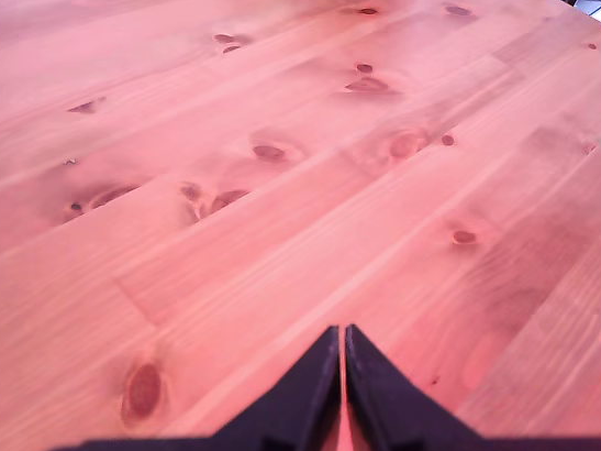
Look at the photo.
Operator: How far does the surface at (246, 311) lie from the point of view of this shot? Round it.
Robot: About 28 cm.
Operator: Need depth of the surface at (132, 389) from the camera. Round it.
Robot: About 25 cm.
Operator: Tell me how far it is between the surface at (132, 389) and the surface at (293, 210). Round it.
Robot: About 15 cm.
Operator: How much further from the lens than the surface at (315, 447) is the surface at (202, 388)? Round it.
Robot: About 17 cm.
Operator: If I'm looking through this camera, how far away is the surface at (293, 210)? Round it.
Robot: About 34 cm.
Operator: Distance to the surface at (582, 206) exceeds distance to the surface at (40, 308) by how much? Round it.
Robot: About 11 cm.
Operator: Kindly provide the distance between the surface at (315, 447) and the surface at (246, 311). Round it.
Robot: About 21 cm.
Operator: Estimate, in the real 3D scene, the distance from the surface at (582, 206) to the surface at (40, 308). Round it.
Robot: About 38 cm.
